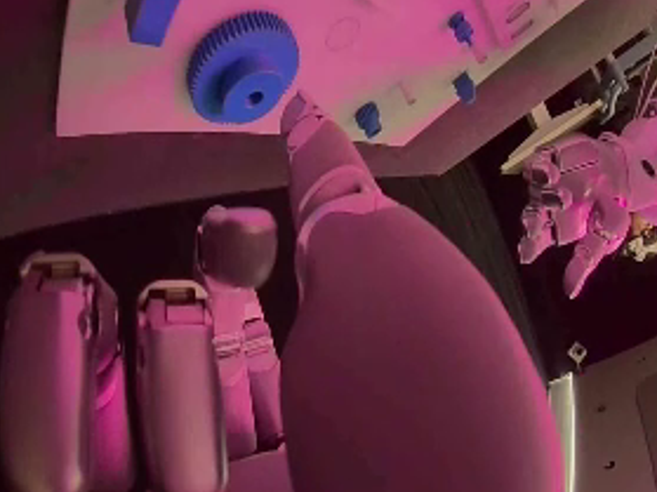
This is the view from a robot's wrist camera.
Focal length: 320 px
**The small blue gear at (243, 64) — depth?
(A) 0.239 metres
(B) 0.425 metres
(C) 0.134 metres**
(C)

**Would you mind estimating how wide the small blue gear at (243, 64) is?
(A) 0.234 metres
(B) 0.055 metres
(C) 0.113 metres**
(B)

